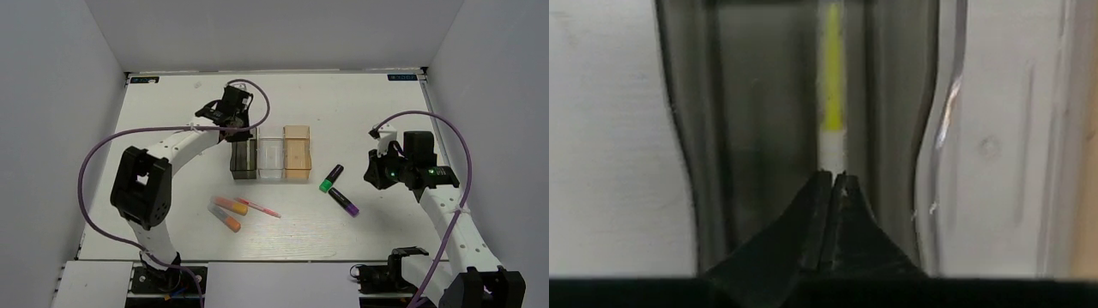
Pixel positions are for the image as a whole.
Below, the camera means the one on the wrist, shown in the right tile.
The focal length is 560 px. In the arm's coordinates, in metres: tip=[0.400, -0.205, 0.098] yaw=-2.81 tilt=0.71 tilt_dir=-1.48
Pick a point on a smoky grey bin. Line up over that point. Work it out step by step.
Smoky grey bin: at (682, 120)
Spot straight below the gripper: (802, 124)
Offset right in the picture ≈ -0.048 m
Offset up in the picture ≈ 0.003 m
Picture right, in the arm's axes = (cos(yaw), sin(yaw)) = (cos(-2.81), sin(-2.81)) = (-0.946, -0.326)
Picture up, in the arm's axes = (-sin(yaw), cos(yaw)) = (0.326, -0.946)
Move = offset right × picture right + offset up × picture up = -0.048 × (-0.946, -0.326) + 0.003 × (0.326, -0.946) = (0.046, 0.013) m
New position = tip + move = (0.400, -0.205) + (0.046, 0.013) = (0.446, -0.192) m
Length of the move = √(0.046² + 0.013²) = 0.048 m
Lined up before moving (within 0.02 m)? 0.048 ≥ 0.02, so no
